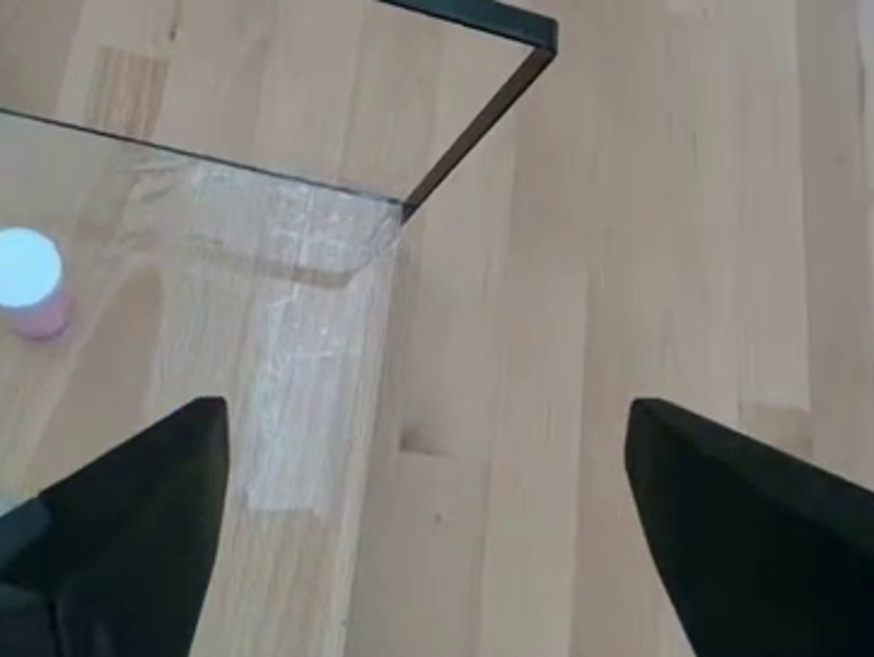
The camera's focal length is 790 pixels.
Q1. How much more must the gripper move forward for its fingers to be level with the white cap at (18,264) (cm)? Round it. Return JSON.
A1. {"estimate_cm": 14}

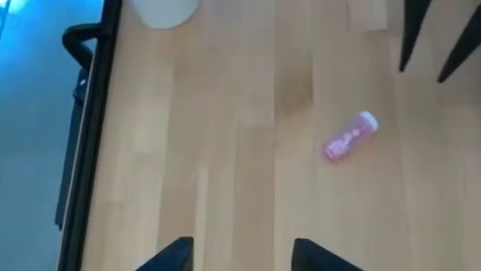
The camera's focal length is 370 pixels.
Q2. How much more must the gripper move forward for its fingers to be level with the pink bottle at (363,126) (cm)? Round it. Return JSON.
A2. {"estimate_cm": 32}

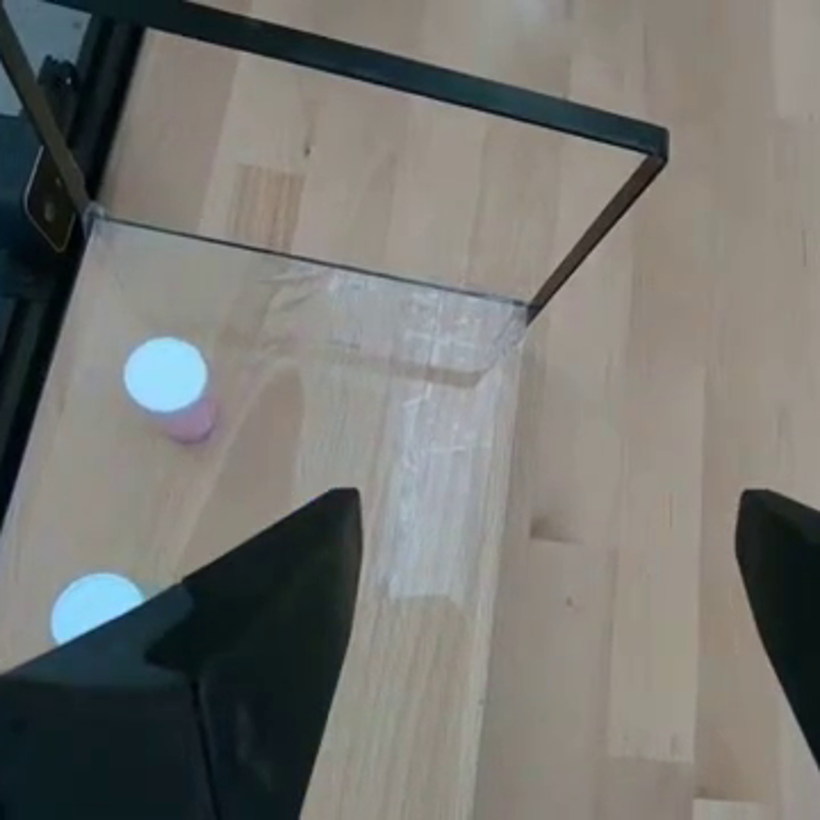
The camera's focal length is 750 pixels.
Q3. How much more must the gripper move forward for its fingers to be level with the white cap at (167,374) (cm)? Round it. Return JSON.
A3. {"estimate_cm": 14}

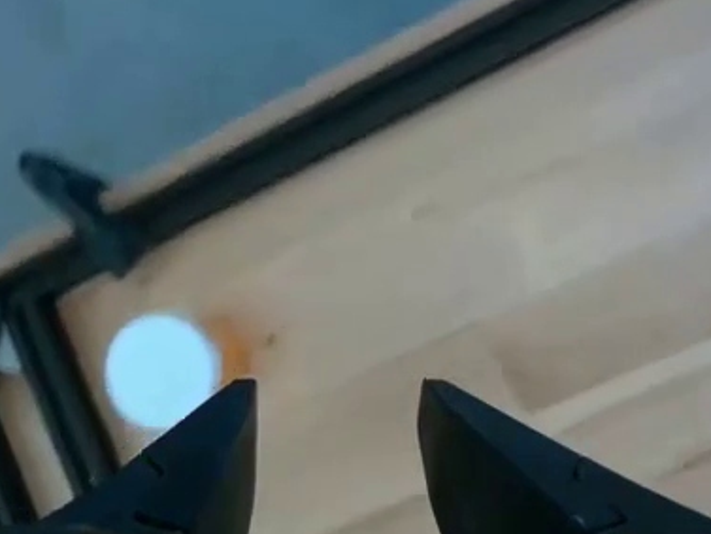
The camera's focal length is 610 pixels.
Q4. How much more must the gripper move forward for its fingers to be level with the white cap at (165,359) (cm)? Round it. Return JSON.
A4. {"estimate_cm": 12}

